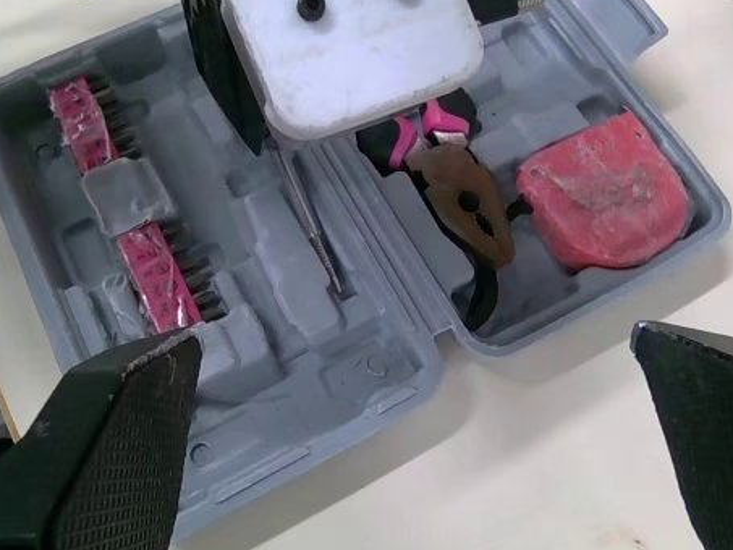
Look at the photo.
In this photo, of the spot at pixel <680, 316> and the spot at pixel <93, 531>, the more distant one is the spot at pixel <680, 316>.
In this photo, of the spot at pixel <227, 160> and the spot at pixel <228, 385>, the more distant one is the spot at pixel <227, 160>.
In this photo, of the spot at pixel <405, 455> and the spot at pixel <38, 81>, the more distant one is the spot at pixel <38, 81>.
The photo places the pink-red tape measure near <601, 206> at a depth of 9.4 inches.
Measured from the camera, the spot at pixel <709, 227> is 9.3 inches away.
